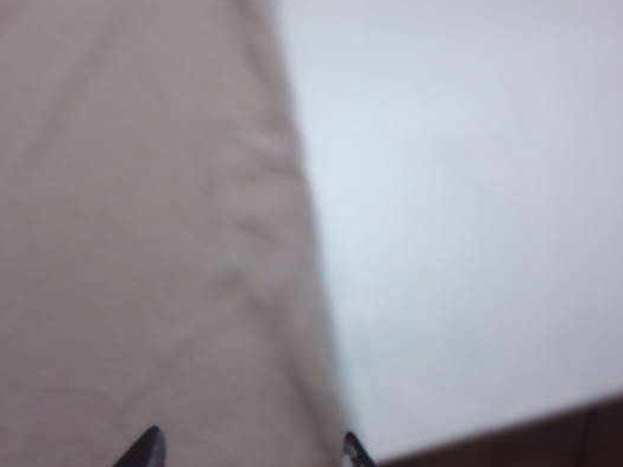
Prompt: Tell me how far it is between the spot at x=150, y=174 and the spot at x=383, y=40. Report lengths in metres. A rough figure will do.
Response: 0.11

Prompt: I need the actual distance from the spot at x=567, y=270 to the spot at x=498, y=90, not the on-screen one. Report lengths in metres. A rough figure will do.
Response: 0.07

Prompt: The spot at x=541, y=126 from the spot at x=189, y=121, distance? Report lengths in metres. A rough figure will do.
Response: 0.14

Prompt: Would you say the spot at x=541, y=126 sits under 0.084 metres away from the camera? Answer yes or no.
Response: no

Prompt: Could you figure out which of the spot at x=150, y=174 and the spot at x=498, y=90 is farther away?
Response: spot at x=150, y=174

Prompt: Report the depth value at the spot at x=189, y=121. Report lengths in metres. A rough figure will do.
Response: 0.23

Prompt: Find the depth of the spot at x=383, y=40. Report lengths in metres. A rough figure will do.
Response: 0.21

